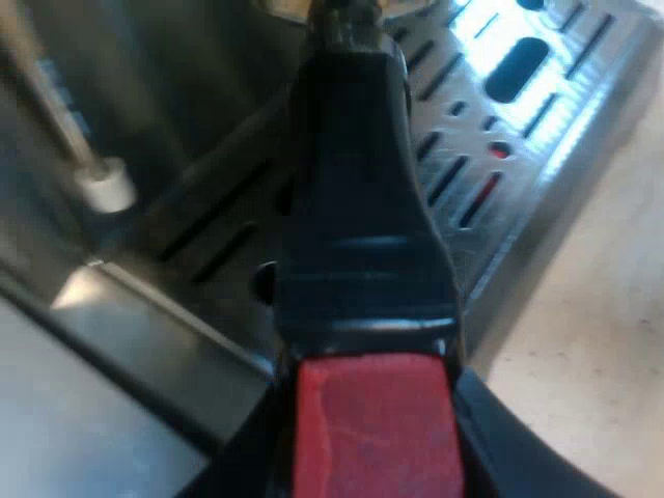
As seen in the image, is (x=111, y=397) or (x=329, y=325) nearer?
(x=329, y=325)

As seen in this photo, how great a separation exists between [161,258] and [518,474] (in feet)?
0.579

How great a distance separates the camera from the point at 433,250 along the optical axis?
0.303 ft

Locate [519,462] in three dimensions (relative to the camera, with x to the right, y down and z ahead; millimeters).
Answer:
(23, 25, 81)

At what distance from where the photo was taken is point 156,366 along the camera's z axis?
208mm

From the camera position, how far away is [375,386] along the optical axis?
0.082 meters

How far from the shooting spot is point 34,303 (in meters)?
0.222

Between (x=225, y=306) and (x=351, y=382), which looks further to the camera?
(x=225, y=306)

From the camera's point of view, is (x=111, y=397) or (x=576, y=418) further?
(x=576, y=418)

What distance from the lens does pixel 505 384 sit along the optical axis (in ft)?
0.880

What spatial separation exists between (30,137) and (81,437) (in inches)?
3.59

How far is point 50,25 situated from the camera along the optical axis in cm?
16.9

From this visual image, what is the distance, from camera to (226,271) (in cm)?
22.6

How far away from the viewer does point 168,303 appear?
0.716 ft

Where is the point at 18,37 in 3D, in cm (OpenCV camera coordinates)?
(-8.0, -5.6, 15.7)

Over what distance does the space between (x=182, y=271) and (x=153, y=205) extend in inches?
1.27

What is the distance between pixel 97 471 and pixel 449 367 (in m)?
0.139
